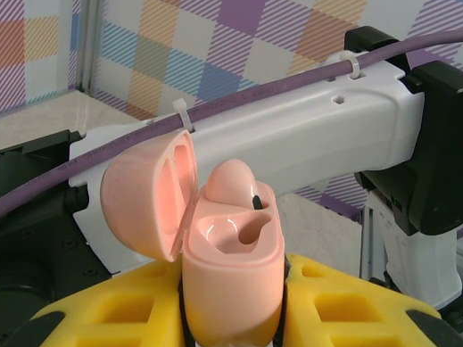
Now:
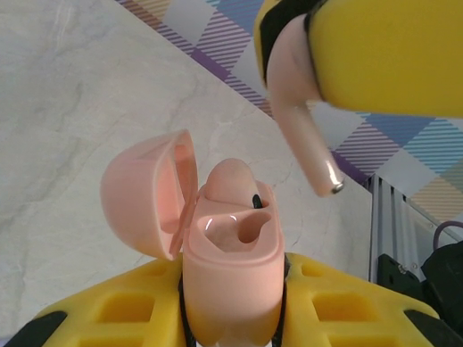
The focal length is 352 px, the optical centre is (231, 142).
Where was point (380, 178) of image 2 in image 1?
[371, 209]
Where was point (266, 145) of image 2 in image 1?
hidden
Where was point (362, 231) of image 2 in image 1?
[351, 260]
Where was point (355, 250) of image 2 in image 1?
hidden
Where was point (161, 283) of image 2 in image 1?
on the gripper
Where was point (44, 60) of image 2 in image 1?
hidden
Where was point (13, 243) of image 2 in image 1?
hidden
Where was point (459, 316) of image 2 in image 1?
hidden
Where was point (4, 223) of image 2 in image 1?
hidden
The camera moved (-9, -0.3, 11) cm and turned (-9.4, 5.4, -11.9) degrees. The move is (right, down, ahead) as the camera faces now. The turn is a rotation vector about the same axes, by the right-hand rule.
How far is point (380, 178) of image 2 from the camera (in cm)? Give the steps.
In image 1: (371, 209)
Lens distortion: small
Corrected for the turn = (371, 209) rotated by (9.4, -5.4, 11.9) degrees = (321, 172)
Shift in x = 321 − 380 = -59 px
Pixels from centre = 321 − 231 = 90 px
Depth = (focal length × move right − pixels from centre × move ahead) / shift = (352 × (-9) − 90 × 11) / (-59) = (-3168 − 990) / (-59) = -4158 / (-59) = 70.5 cm
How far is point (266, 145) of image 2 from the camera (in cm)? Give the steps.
In image 1: hidden, so can't triangulate
Depth by eye ≈ 56.9 cm
